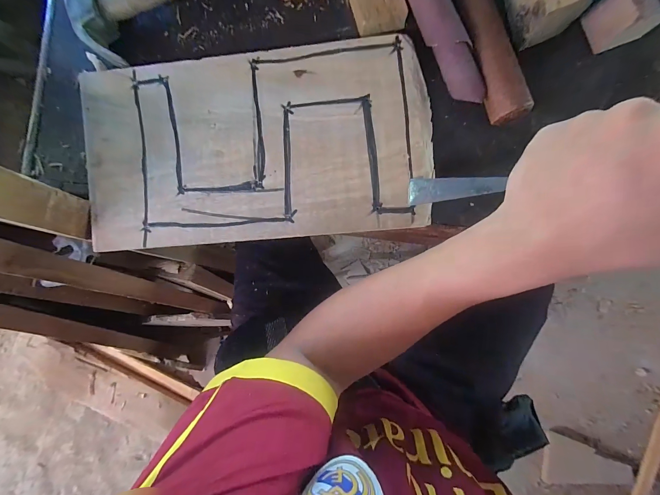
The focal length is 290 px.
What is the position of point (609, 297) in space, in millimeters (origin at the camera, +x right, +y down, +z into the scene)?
(883, 157, 913)

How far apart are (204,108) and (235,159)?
0.06 m

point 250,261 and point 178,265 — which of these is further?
point 178,265

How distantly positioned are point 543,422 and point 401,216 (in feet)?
3.69

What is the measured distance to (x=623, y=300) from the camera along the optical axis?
2.984 feet

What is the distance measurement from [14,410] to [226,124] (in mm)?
1479

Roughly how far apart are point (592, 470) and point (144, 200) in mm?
1391

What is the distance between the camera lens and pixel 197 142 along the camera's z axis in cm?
27.9

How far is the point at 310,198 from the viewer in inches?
10.57

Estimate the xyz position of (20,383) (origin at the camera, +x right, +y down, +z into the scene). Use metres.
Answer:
(-1.130, 0.494, 1.053)

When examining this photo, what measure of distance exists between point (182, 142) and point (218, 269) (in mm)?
337

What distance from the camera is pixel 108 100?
28.6cm

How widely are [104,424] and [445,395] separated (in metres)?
1.19

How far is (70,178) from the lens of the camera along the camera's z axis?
0.31 meters

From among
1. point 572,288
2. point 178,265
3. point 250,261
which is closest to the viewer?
point 250,261

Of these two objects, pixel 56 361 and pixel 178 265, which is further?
pixel 56 361

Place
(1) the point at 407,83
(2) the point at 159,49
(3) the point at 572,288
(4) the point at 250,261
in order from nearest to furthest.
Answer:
(1) the point at 407,83, (2) the point at 159,49, (4) the point at 250,261, (3) the point at 572,288

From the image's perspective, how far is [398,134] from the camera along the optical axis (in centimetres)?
26.4

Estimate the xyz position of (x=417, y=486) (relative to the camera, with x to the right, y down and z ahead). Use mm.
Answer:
(70, 190, 229)

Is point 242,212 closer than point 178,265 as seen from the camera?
Yes

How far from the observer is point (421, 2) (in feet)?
0.83

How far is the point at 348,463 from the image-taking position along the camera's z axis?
0.653 ft

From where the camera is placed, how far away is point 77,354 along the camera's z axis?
989 mm
